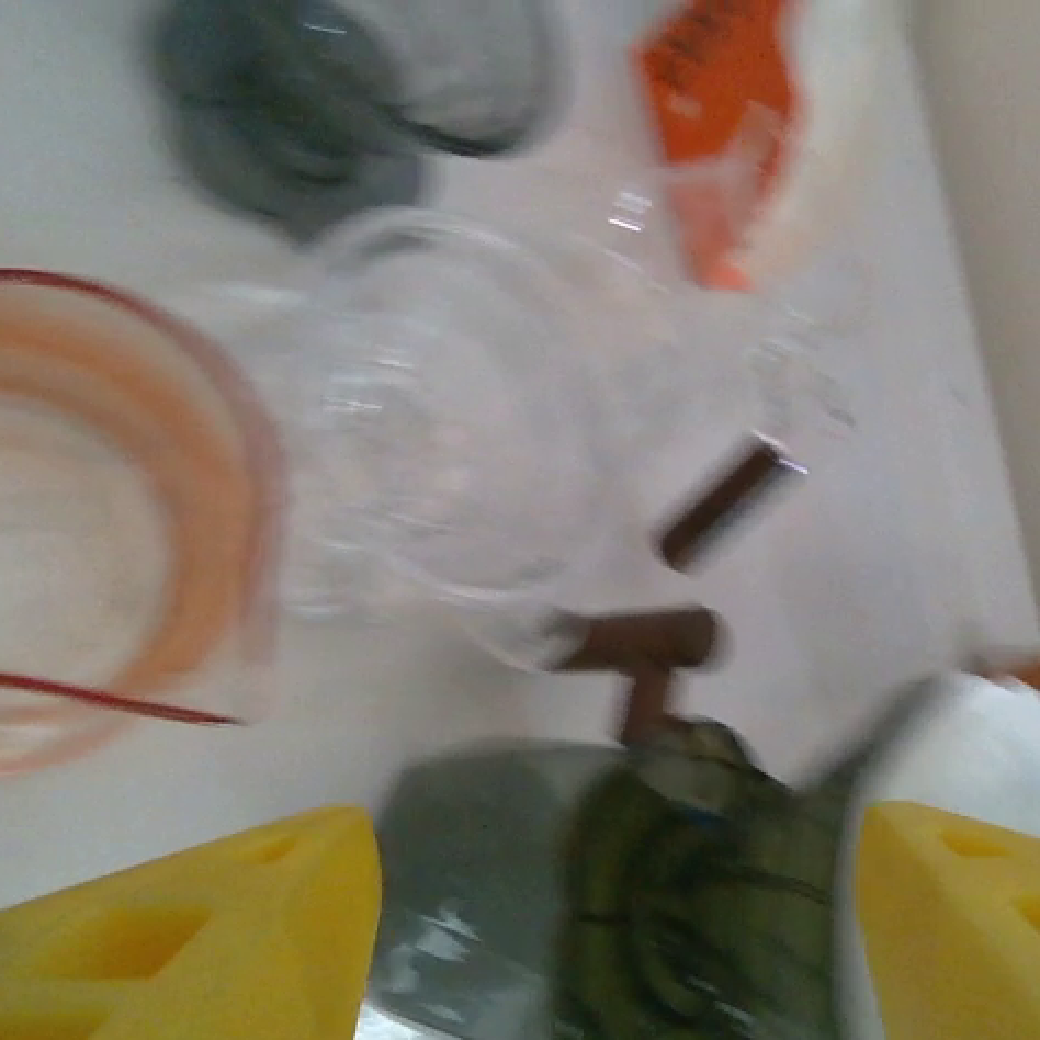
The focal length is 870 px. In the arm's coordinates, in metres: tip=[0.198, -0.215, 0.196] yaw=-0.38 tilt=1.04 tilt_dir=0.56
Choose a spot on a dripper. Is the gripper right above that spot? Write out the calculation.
Dripper: at (657, 900)
Where the gripper would land: (111, 830)
Gap right in the image ≈ 0.092 m
Gap up in the image ≈ -0.016 m
Image right, in the arm's axes = (cos(yaw), sin(yaw)) = (cos(-0.38), sin(-0.38)) = (0.929, -0.371)
Image up, in the arm's axes = (-sin(yaw), cos(yaw)) = (0.371, 0.929)
Move = gap right * image right + gap up * image up = 0.092 * (0.929, -0.371) + (-0.016) * (0.371, 0.929) = (0.080, -0.049) m
Target = tip + move = (0.198, -0.215) + (0.080, -0.049) = (0.278, -0.264) m
Length of the move = sqrt(0.080^2 + (-0.049)^2) = 0.094 m
Lined up (within 0.02 m)? 0.094 >= 0.02, so no
